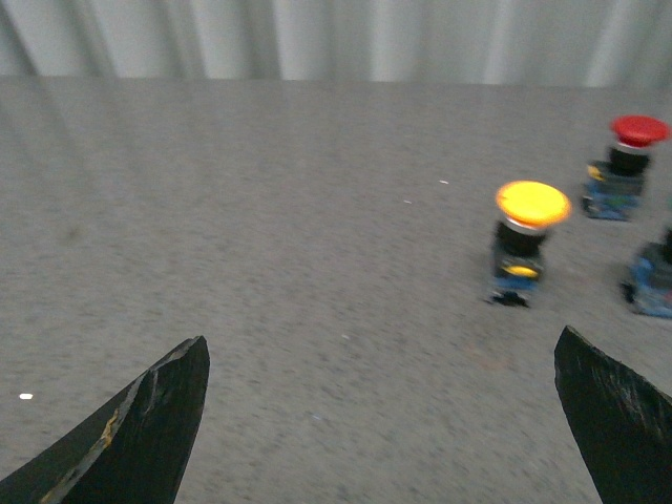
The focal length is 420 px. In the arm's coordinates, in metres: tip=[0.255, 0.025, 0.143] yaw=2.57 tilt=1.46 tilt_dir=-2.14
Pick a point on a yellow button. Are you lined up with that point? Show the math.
Yellow button: pixel (532, 204)
Where the gripper would land, going straight down: below the image
Gap right in the image ≈ 0.108 m
Gap up in the image ≈ 0.149 m
Image right, in the arm's axes = (cos(yaw), sin(yaw)) = (cos(2.57), sin(2.57)) = (-0.841, 0.541)
Image up, in the arm's axes = (-sin(yaw), cos(yaw)) = (-0.541, -0.841)
Move = gap right · image right + gap up · image up = 0.108 · (-0.841, 0.541) + 0.149 · (-0.541, -0.841) = (-0.171, -0.067) m
Goal = tip + move = (0.255, 0.025) + (-0.171, -0.067) = (0.084, -0.042) m
Length of the move = √((-0.171)² + (-0.067)²) = 0.184 m
Lined up (within 0.02 m)? 0.184 ≥ 0.02, so no
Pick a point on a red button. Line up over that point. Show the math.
Red button: pixel (635, 130)
Where the gripper would land, going straight down: below the image
Gap right in the image ≈ 0.216 m
Gap up in the image ≈ 0.237 m
Image right, in the arm's axes = (cos(yaw), sin(yaw)) = (cos(2.57), sin(2.57)) = (-0.841, 0.541)
Image up, in the arm's axes = (-sin(yaw), cos(yaw)) = (-0.541, -0.841)
Move = gap right · image right + gap up · image up = 0.216 · (-0.841, 0.541) + 0.237 · (-0.541, -0.841) = (-0.310, -0.082) m
Goal = tip + move = (0.255, 0.025) + (-0.310, -0.082) = (-0.055, -0.057) m
Length of the move = √((-0.310)² + (-0.082)²) = 0.321 m
Lined up already (within 0.02 m)? 0.321 ≥ 0.02, so no
